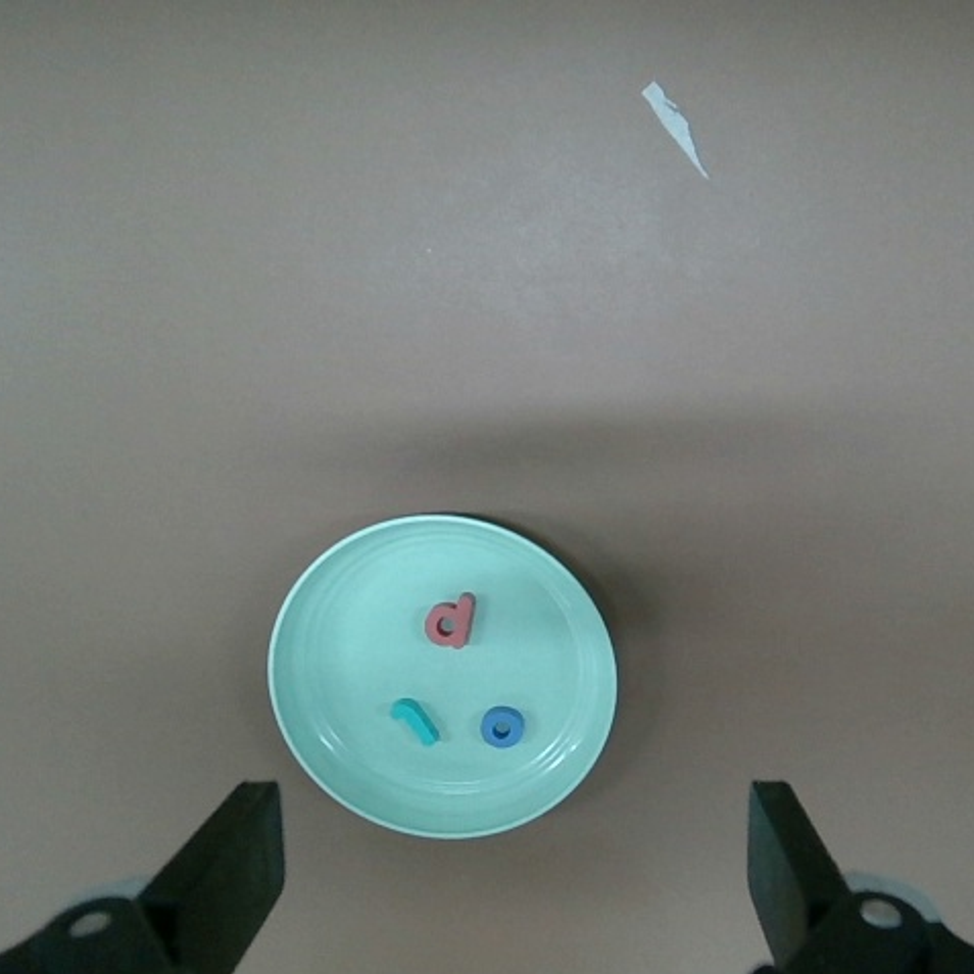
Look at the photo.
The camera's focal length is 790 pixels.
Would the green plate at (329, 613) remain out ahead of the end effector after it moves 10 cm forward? yes
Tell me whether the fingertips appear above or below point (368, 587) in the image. The fingertips appear below point (368, 587) in the image.
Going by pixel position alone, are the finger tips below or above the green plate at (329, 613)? The finger tips appear below the green plate at (329, 613) in the image.
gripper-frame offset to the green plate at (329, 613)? Go 0.129 m left, 0.031 m down and 0.295 m forward.
